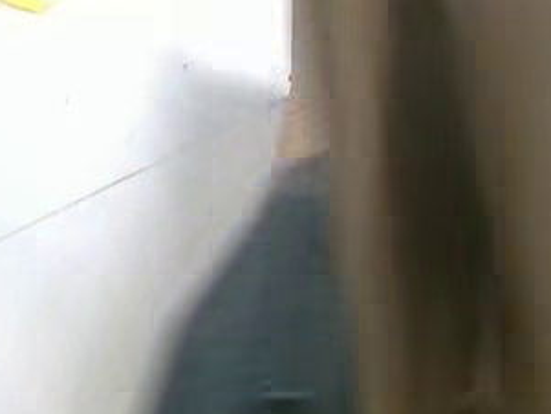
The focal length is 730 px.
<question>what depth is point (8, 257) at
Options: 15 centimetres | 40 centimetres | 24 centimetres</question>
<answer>24 centimetres</answer>
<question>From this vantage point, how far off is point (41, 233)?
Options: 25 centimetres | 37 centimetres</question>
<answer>25 centimetres</answer>
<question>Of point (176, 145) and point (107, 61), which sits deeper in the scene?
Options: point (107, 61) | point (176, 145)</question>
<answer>point (107, 61)</answer>
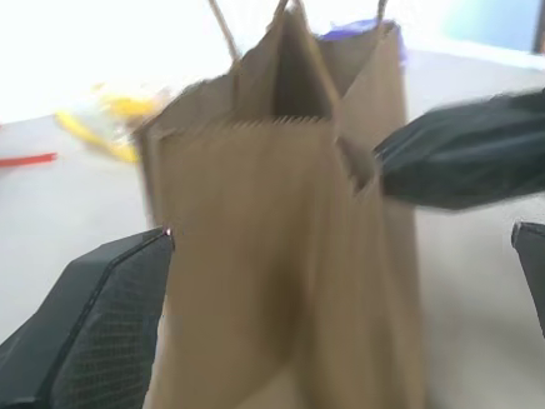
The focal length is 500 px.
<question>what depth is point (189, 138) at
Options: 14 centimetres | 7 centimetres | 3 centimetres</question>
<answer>14 centimetres</answer>
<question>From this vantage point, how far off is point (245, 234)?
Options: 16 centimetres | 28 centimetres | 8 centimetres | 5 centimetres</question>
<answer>16 centimetres</answer>
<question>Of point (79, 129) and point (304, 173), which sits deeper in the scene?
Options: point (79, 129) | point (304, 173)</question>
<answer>point (79, 129)</answer>
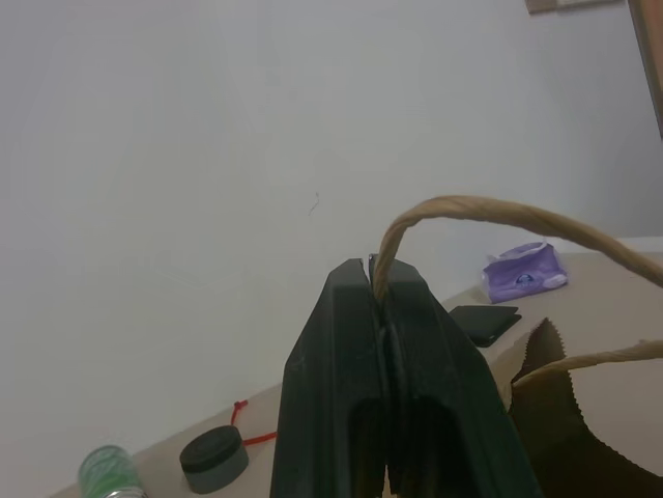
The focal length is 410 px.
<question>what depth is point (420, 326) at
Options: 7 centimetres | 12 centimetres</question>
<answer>7 centimetres</answer>
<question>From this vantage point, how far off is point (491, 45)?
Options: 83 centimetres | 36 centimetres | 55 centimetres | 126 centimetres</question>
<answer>83 centimetres</answer>
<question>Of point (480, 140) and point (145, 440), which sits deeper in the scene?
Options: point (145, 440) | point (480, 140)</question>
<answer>point (480, 140)</answer>
